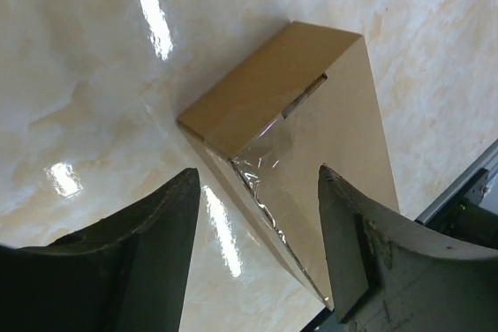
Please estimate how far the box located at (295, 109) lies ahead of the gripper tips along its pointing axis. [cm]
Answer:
Roughly 2.8 centimeters.
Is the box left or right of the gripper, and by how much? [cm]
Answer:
Right by 1.7 centimeters.
